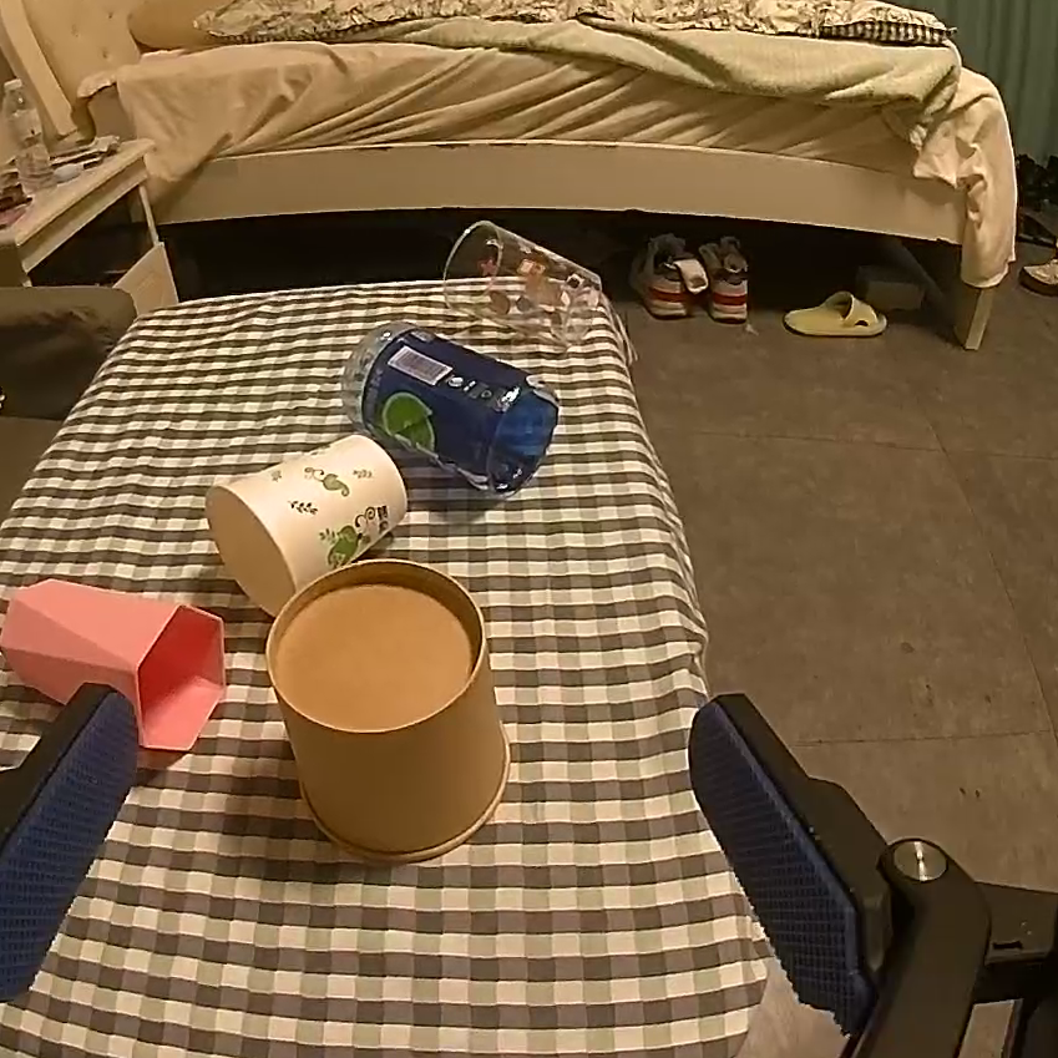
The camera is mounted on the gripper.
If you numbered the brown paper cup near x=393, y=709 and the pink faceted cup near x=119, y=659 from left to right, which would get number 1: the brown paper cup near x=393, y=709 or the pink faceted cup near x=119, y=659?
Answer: the pink faceted cup
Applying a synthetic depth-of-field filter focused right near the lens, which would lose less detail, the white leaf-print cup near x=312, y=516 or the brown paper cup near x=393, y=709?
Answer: the brown paper cup
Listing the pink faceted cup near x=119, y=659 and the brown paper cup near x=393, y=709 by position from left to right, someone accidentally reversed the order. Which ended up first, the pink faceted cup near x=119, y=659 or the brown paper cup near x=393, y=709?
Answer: the brown paper cup
